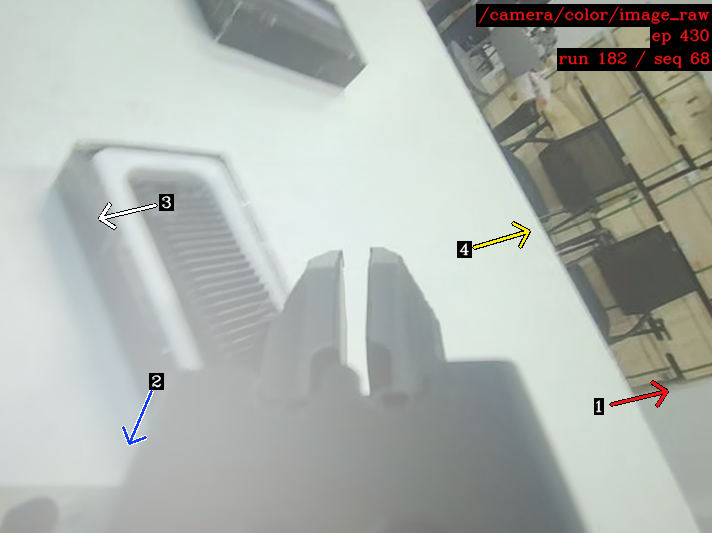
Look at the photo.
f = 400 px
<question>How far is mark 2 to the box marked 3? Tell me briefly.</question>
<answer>My estimate is 60 mm.</answer>
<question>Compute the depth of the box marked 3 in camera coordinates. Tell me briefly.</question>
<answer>Somewhere near 106 mm.</answer>
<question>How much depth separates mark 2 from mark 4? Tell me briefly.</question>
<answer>My estimate is 417 mm.</answer>
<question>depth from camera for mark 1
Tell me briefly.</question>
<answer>Somewhere near 2256 mm.</answer>
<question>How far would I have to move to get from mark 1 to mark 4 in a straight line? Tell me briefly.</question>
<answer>Looks like 2452 mm.</answer>
